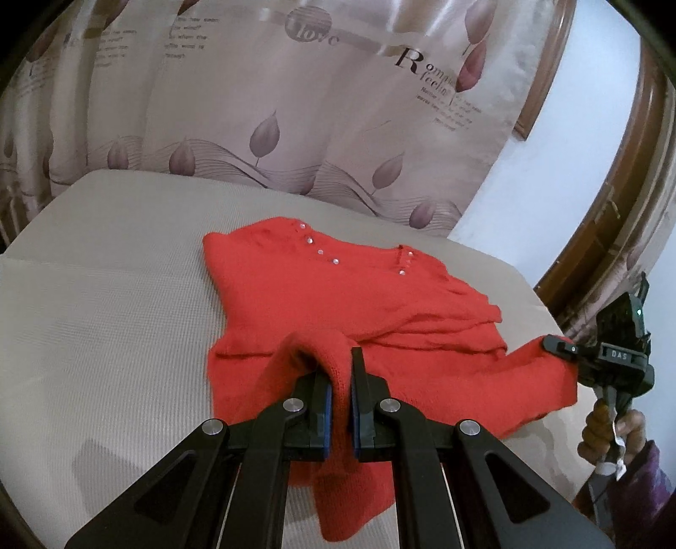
Question: Farther one, the spot at pixel 431,181 or the spot at pixel 179,389? Reply in plain English.
Answer: Measured from the camera, the farther of the spot at pixel 431,181 and the spot at pixel 179,389 is the spot at pixel 431,181.

Question: The spot at pixel 250,271 — depth? Reply in plain English.
Answer: The range from the camera to the spot at pixel 250,271 is 24.5 cm.

Question: In terms of depth, which comes first from the camera: the spot at pixel 378,455 or the spot at pixel 454,329? Reply in plain English.
Answer: In the comparison between the spot at pixel 378,455 and the spot at pixel 454,329, the closer to the camera is the spot at pixel 378,455.

Question: Can you tell how far the spot at pixel 283,195 is from the camera? Reply in plain English.
Answer: Relative to the camera, the spot at pixel 283,195 sits at a depth of 45.1 cm.

Question: Has the spot at pixel 392,346 got more than 10 cm of space between it and the camera? (yes/no)
Answer: yes

Question: What is the Euclidean distance between the spot at pixel 392,346 and the spot at pixel 250,271? Reply in plain English.
Answer: Going straight from the spot at pixel 392,346 to the spot at pixel 250,271 covers 16.3 cm.

Question: Quick check: how far is the spot at pixel 179,389 from the spot at pixel 454,329? Reply in plain English.
Answer: A string stretched from the spot at pixel 179,389 to the spot at pixel 454,329 would measure 30.7 cm.

